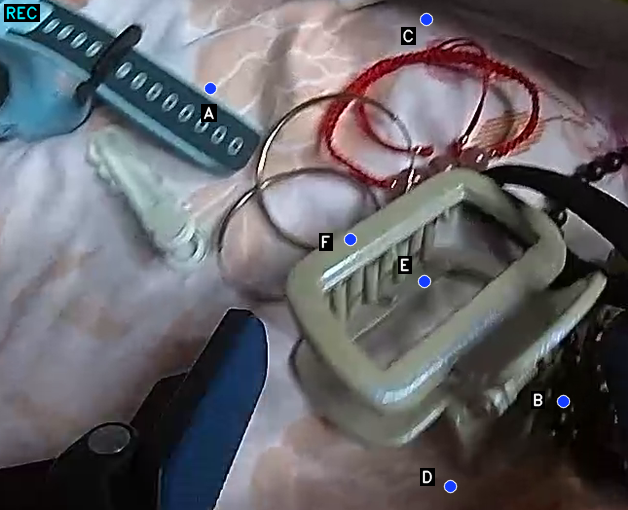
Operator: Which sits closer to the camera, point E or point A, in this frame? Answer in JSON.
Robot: {"value": "point E"}
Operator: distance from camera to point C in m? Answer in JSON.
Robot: {"value_m": 0.169}
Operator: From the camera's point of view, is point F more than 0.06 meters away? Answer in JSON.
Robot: {"value": true}
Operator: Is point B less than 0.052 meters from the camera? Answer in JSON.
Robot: {"value": false}
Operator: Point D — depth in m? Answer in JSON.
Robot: {"value_m": 0.118}
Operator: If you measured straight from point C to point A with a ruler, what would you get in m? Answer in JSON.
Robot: {"value_m": 0.069}
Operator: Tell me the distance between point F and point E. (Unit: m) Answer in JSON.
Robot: {"value_m": 0.031}
